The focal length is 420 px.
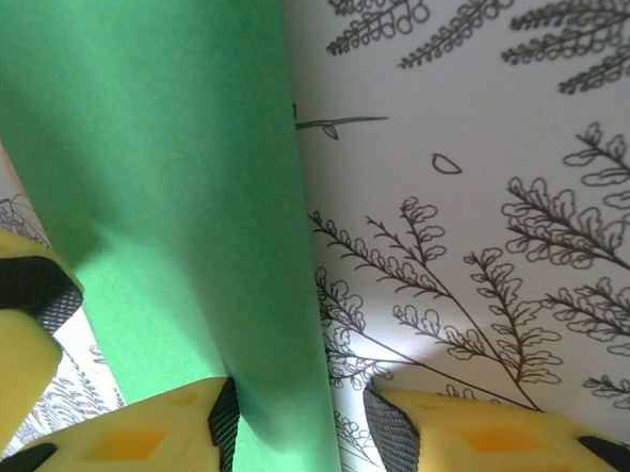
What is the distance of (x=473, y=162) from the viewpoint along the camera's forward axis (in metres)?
0.056

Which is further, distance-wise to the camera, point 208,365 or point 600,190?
point 208,365

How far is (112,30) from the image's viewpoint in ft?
0.217

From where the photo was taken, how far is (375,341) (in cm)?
8.1

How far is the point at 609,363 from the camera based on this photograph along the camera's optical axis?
6.2 centimetres

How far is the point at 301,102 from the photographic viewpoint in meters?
0.062

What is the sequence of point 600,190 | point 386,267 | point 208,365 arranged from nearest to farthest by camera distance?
point 600,190, point 386,267, point 208,365

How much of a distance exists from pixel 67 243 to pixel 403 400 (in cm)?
9.5

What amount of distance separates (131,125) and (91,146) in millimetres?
18

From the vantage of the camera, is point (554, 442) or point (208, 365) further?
point (208, 365)

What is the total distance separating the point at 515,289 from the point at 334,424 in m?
0.060

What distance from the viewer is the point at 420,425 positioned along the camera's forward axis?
2.87 inches

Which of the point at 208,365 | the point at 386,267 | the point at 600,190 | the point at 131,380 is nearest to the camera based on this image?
the point at 600,190

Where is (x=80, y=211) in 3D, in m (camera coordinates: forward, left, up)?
(0.101, 0.058, 0.006)

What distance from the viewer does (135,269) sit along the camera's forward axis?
3.94 inches

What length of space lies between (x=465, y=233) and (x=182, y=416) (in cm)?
5.5

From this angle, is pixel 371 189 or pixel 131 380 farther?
pixel 131 380

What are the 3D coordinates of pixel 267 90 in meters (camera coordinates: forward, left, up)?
(0.060, 0.007, 0.021)

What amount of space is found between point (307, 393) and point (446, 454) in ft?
0.108

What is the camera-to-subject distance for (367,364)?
85 mm

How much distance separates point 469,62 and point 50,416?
0.255m

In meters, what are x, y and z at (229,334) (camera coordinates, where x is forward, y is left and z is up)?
(0.086, 0.018, -0.020)

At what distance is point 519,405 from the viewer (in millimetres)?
73
